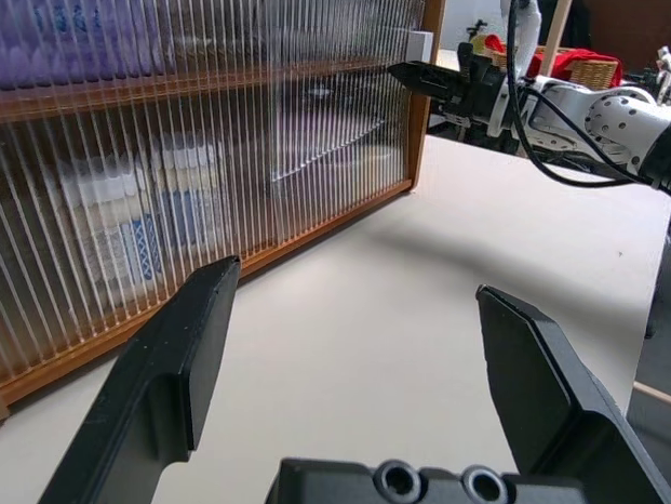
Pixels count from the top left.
est. distance the spot at pixel (246, 203) to the spot at pixel (323, 114) (centimeters)	9.7
depth difference (the spot at pixel (246, 203) farther than the spot at pixel (421, 412)) (centimeters)	5.9
front-most of the spot at pixel (509, 77), the spot at pixel (199, 212)	spot at pixel (199, 212)
direct distance the spot at pixel (126, 379)–the spot at pixel (199, 212) (centimeters)	21.7
the spot at pixel (469, 122) ↔ the spot at pixel (421, 412) distance (centimeters)	27.4
